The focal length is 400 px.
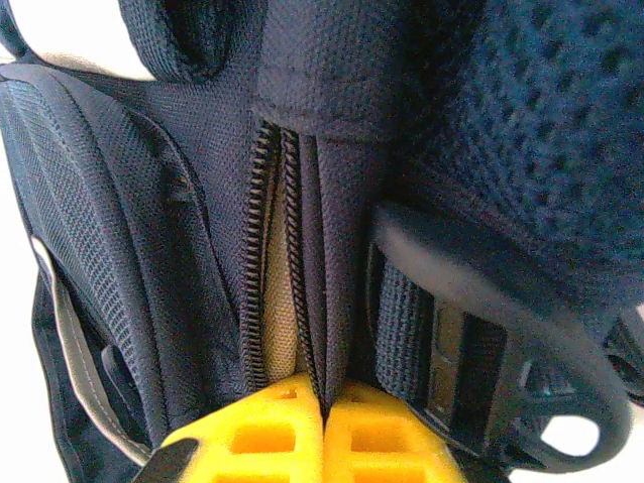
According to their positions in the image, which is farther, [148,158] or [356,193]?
[148,158]

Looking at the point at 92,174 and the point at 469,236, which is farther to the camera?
the point at 92,174

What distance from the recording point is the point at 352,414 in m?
0.072

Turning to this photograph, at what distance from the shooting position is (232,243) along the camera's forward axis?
0.095m

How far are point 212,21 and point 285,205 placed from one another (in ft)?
0.126

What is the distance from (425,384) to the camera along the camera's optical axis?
2.83 inches

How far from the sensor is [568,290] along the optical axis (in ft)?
0.203

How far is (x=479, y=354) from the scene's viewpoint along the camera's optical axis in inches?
2.50

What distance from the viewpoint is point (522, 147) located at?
0.056 m

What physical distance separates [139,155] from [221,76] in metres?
0.033

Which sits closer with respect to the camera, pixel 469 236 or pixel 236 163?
pixel 469 236

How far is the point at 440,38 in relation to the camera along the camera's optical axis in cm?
6.1

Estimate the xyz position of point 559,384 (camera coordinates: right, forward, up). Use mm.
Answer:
(38, 62, -23)

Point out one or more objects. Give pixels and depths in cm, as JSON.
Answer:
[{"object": "buckle strap", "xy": [472, 353], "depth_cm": 6.4}, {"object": "open zip teeth", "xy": [256, 252], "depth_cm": 8.2}]

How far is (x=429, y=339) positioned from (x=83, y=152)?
95 millimetres

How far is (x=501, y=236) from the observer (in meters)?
0.064

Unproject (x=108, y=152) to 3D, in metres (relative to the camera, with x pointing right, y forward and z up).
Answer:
(-0.054, 0.101, 0.023)

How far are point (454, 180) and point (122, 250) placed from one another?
0.271 feet
